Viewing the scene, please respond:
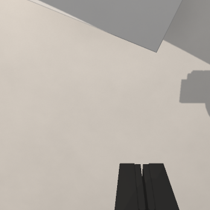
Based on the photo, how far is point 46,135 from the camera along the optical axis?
30.6 cm

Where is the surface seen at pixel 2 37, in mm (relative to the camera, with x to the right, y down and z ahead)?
(-92, -60, 255)

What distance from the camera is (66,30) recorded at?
24.9 cm

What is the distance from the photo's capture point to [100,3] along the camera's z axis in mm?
186

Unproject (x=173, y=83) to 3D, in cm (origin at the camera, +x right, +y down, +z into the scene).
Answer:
(6.6, -2.1, 26.9)

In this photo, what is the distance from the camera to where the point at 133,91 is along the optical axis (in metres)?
0.28

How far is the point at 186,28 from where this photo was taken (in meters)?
0.24

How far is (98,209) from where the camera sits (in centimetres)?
35.9

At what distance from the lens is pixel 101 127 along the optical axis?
11.76 inches

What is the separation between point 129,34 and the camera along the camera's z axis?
0.20 meters

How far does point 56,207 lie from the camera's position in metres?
0.36
